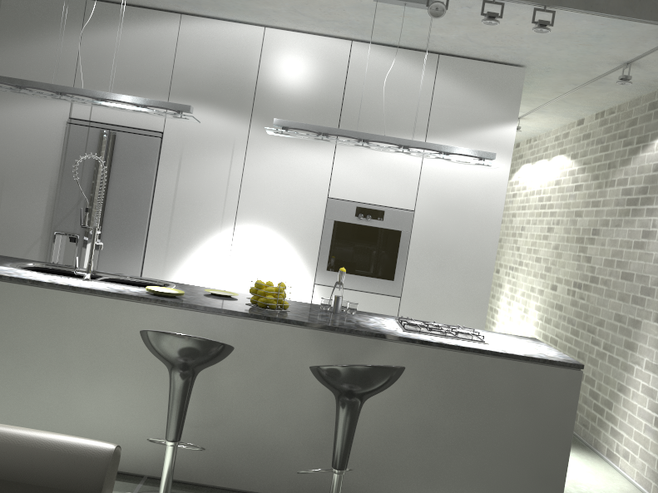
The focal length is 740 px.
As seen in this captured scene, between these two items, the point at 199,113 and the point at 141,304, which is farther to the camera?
the point at 199,113

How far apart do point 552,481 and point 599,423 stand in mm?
2335

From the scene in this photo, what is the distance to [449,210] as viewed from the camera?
19.3 feet

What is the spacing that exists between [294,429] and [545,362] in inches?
55.4

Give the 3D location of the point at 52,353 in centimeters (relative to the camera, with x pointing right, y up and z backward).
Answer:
(-149, -58, -399)

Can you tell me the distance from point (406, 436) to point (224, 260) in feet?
7.93

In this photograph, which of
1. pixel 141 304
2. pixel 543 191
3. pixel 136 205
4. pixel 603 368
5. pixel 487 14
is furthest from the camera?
pixel 543 191

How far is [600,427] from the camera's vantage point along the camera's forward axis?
20.1ft

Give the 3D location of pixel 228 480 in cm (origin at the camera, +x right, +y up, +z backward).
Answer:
(-55, -127, -403)

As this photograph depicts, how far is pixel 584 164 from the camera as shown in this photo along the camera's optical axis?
7410mm

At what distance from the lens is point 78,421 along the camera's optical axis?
158 inches

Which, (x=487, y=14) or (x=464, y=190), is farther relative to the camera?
(x=464, y=190)

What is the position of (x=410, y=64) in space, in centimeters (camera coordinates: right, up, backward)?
(65, 145, -584)

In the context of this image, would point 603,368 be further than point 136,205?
Yes

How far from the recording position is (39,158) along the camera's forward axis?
19.1 feet

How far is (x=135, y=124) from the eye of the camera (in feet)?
19.1

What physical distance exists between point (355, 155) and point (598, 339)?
2669 mm

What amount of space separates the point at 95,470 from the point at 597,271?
537 cm

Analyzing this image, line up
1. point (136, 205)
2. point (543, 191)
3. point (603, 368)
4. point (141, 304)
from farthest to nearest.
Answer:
point (543, 191)
point (603, 368)
point (136, 205)
point (141, 304)

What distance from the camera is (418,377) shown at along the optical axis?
4018mm

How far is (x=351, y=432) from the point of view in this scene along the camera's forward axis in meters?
3.53

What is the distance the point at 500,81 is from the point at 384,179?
120 cm

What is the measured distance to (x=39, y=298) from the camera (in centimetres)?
397
